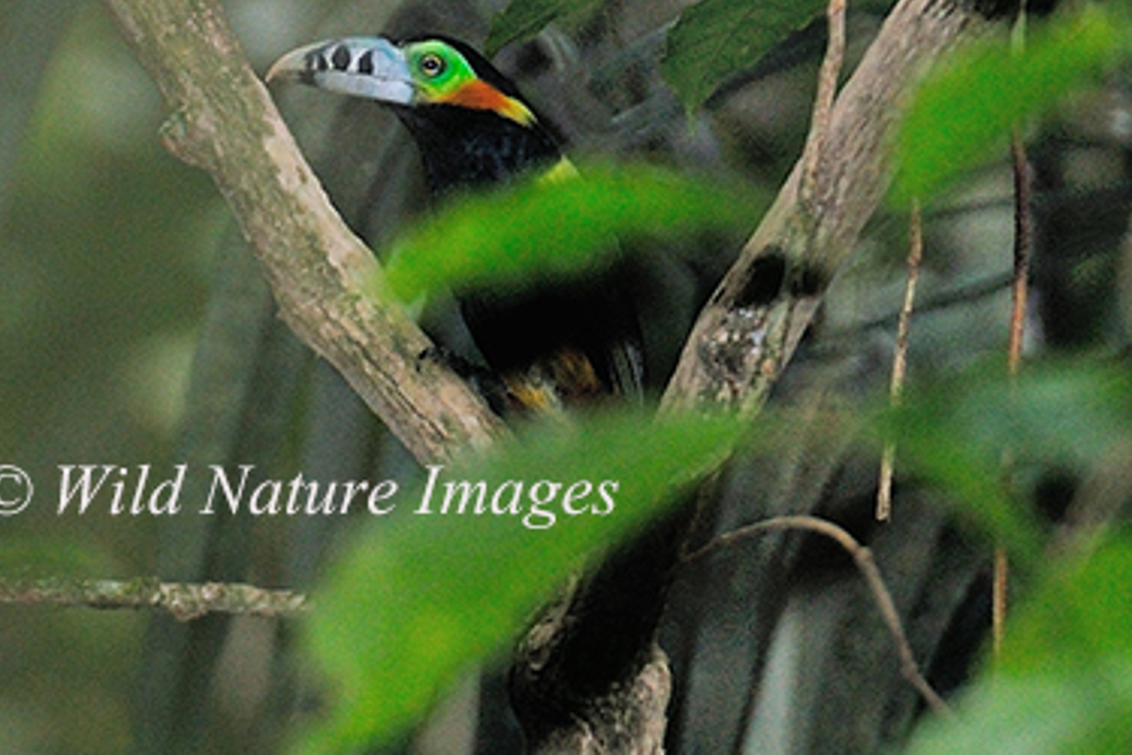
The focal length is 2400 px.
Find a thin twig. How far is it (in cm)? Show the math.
Pixel: (901, 354)
Opposite edges: (882, 517), (919, 203)
Size in pixels = √((919 − 882)² + (517 − 203)²) = 316 px
Actual size ≈ 11.1 cm
Depth = focal length × actual size ÷ size in pixels = 2400 × 11.1 ÷ 316 = 84.3 cm
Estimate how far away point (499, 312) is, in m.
1.021
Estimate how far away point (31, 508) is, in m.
0.984
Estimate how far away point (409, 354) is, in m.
0.923
